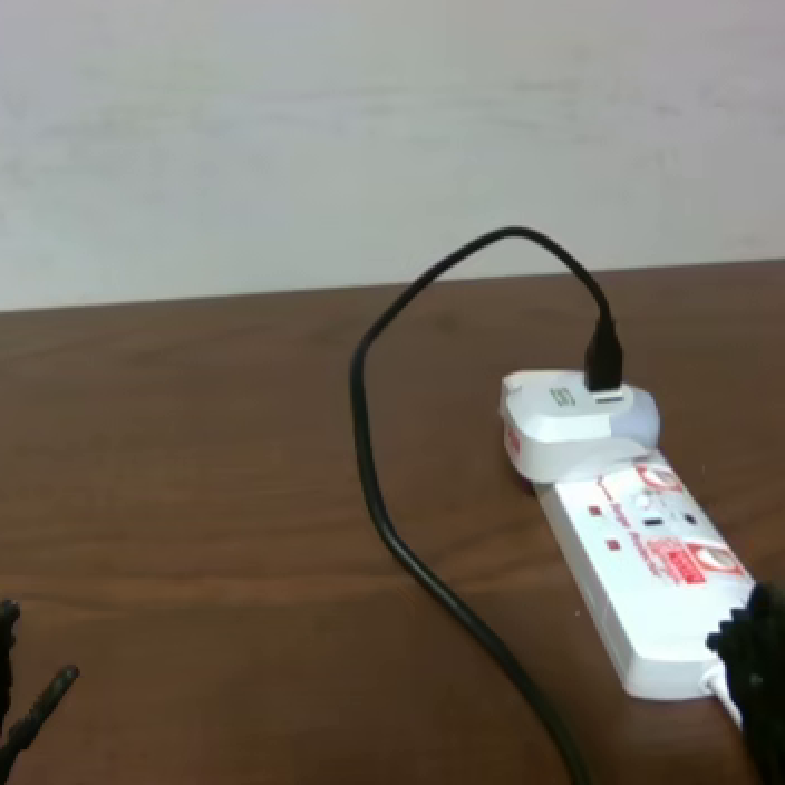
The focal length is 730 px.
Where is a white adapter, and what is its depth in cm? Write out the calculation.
Position in the image: (661, 576)
Edge pixels: (558, 371), (715, 689)
Size in pixels = sqrt((715 - 558)^2 + (689 - 371)^2) = 355 px
Actual size: about 15.5 cm
Distance = focal length * actual size / size in pixels = 730 * 15.5 / 355 = 31.9 cm
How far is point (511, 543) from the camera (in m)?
0.35
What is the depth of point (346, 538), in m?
0.36
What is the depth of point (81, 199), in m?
0.57
